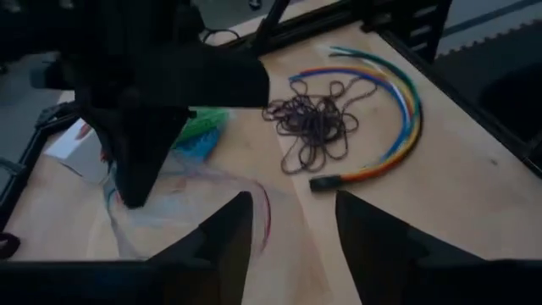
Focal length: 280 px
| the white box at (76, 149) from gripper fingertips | 434 millimetres |
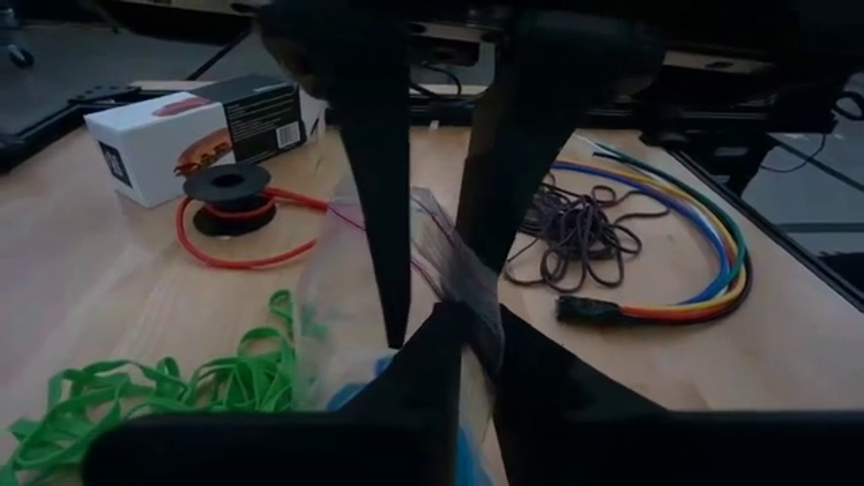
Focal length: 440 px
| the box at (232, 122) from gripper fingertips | 396 millimetres |
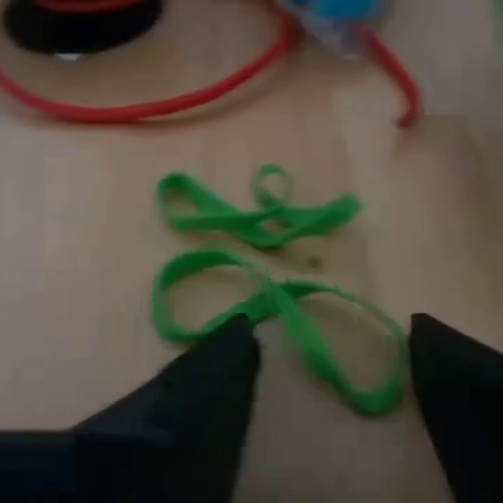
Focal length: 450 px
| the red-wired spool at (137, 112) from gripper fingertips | 98 millimetres |
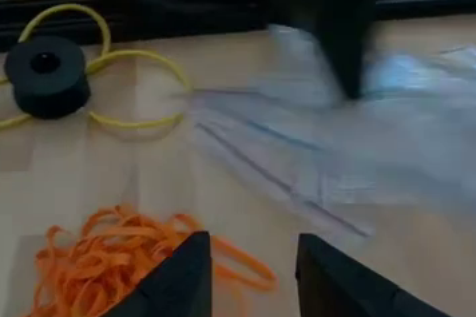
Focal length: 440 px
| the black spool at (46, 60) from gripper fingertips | 324 millimetres |
